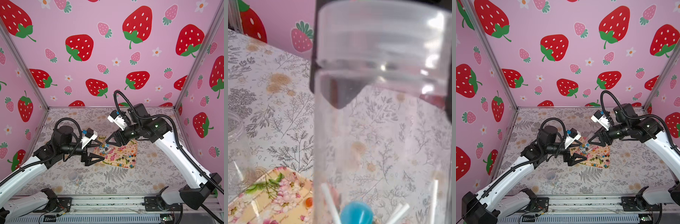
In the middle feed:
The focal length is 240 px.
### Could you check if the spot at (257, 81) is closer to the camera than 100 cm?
Yes.

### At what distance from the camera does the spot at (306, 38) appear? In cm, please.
The distance from the camera to the spot at (306, 38) is 79.0 cm.

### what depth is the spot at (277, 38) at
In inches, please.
The camera is separated from the spot at (277, 38) by 32.8 in.

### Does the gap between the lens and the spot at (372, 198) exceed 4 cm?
Yes.

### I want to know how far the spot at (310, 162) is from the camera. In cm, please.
The spot at (310, 162) has a depth from the camera of 48.4 cm.

